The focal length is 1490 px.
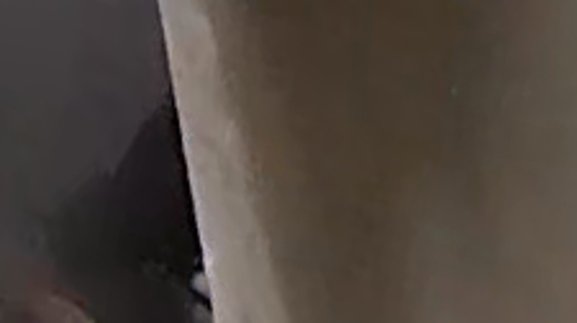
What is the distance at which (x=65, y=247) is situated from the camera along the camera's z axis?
1.396 metres

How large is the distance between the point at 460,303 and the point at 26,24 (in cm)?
106.8

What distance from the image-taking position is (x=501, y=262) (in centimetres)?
36.2

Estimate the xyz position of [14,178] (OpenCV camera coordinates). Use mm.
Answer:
(-256, 16, 1412)

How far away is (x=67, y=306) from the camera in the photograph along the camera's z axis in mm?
1380

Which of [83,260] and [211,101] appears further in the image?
[83,260]

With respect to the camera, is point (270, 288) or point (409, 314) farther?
point (270, 288)

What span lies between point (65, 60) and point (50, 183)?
11.5 centimetres

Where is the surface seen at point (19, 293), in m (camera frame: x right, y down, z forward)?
(-0.249, 0.123, 1.392)

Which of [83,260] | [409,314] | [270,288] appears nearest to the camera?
[409,314]

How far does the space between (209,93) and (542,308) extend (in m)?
0.148

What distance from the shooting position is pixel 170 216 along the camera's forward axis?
1365 millimetres

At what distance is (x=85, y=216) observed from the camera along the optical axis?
4.580 feet

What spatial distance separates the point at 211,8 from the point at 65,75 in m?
0.973

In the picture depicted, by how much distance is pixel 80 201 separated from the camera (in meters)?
1.398

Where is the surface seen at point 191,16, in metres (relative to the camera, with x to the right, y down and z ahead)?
(-0.029, -0.043, 0.454)

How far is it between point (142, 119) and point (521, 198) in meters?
1.053

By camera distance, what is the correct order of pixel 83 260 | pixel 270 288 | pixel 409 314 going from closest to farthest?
1. pixel 409 314
2. pixel 270 288
3. pixel 83 260

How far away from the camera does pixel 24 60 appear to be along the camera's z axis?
1402mm

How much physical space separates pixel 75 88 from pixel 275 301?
966mm

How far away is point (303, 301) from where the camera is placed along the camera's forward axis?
0.443 metres

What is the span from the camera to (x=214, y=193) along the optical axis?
475mm

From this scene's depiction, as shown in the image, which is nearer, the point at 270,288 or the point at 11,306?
the point at 270,288
